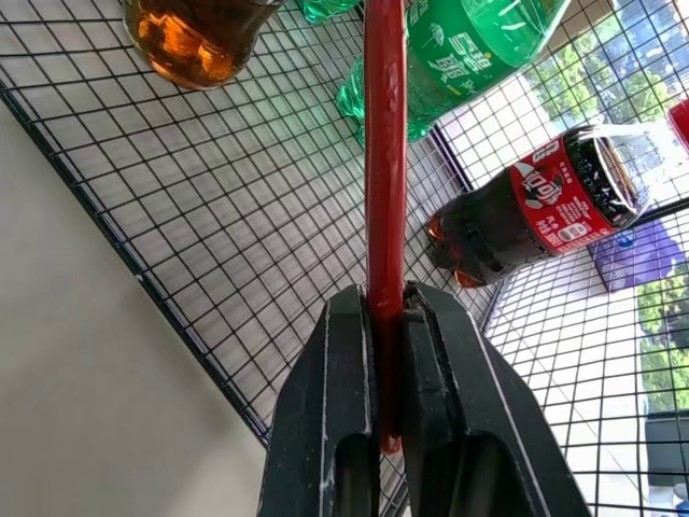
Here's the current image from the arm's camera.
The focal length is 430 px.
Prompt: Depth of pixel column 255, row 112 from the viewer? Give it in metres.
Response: Measured from the camera, pixel column 255, row 112 is 0.220 meters away.

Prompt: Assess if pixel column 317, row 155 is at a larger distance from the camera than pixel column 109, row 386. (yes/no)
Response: yes

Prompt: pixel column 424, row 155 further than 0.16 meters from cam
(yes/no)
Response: yes

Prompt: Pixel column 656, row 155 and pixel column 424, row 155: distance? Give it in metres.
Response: The Euclidean distance from pixel column 656, row 155 to pixel column 424, row 155 measures 0.150 meters.

